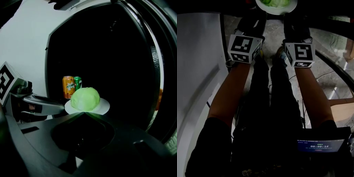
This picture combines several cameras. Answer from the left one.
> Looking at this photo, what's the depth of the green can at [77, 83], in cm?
26.3 centimeters
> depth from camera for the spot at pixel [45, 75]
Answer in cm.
17.9 centimeters
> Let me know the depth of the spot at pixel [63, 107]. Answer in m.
0.149 meters
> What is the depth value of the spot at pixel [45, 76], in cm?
18.1 centimeters
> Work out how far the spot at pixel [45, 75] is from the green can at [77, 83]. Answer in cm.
15.3 centimeters
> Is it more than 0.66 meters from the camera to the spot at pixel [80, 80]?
Nope
